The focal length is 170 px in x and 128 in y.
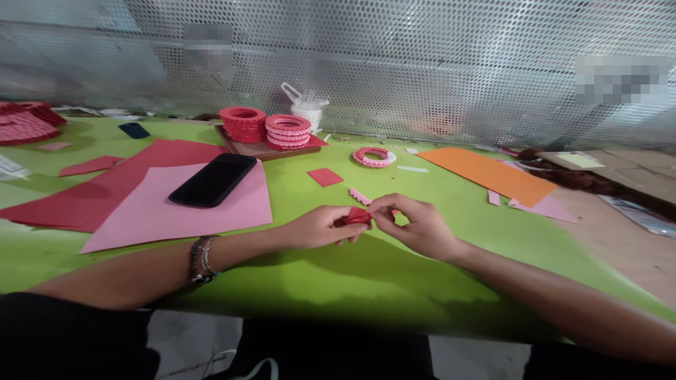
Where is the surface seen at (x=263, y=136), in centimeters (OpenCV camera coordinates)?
(-19.3, -19.6, 46.6)

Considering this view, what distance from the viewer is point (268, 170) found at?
0.39 metres

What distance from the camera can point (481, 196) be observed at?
36.9 centimetres

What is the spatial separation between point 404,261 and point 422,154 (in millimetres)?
460

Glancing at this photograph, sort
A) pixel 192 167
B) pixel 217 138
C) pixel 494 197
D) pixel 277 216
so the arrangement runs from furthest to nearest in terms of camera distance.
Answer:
1. pixel 217 138
2. pixel 494 197
3. pixel 192 167
4. pixel 277 216

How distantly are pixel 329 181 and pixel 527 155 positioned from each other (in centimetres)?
70.9

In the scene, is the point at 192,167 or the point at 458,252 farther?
the point at 192,167

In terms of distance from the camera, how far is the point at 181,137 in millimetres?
455

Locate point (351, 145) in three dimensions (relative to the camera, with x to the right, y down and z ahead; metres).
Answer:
(0.064, -0.193, 0.557)

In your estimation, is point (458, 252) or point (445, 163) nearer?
point (458, 252)

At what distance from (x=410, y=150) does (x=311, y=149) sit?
0.33 meters

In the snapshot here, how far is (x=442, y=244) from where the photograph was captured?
16.5 cm

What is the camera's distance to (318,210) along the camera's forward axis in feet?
0.66

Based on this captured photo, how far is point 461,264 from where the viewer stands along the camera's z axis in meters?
0.17

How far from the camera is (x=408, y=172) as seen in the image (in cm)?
42.9

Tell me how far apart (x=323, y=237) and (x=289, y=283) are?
84 mm

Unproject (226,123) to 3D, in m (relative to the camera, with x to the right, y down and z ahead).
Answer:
(-0.263, -0.217, 0.417)

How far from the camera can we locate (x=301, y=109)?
0.50m

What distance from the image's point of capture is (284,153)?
443 mm

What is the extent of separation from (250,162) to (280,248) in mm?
264

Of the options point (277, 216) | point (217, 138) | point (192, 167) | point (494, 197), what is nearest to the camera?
point (277, 216)

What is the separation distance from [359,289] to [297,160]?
1.225 feet

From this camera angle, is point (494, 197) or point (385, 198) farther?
point (494, 197)
